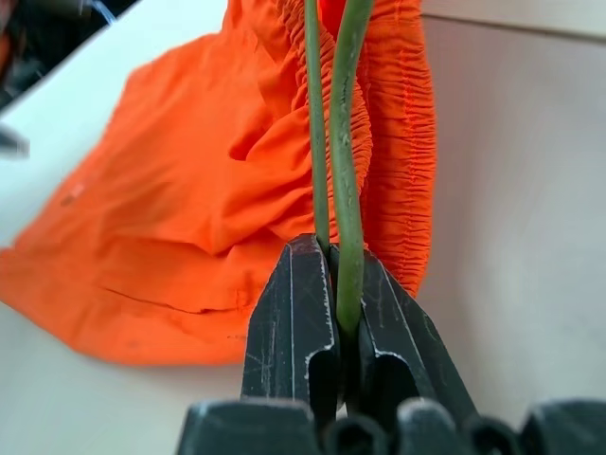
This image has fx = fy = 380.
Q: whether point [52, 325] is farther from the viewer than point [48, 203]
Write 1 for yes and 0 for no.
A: 0
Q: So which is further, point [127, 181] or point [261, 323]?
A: point [127, 181]
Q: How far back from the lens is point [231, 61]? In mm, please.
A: 300
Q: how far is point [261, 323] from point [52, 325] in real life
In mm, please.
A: 227
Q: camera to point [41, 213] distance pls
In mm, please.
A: 329
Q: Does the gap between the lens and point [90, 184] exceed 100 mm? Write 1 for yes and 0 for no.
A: 1
